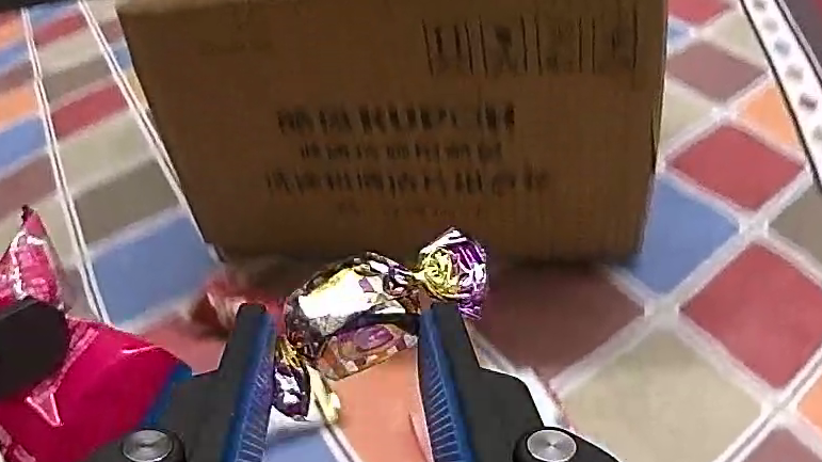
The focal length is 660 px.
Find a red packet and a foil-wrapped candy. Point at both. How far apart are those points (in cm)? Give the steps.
Red packet: pixel (114, 375), depth ≈ 14.4 cm
Foil-wrapped candy: pixel (357, 312), depth ≈ 12.1 cm
Gap across the image ≈ 6.2 cm
Depth gap = 14.4 − 12.1 = 2.3 cm
Distance = √(gap across the image² + depth gap²) = √(6.2² + 2.3²) = 6.6 cm
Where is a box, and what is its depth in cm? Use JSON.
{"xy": [364, 66], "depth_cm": 26.1}
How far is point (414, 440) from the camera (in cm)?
25.2
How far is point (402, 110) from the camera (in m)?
0.270
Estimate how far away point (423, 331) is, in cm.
11.5
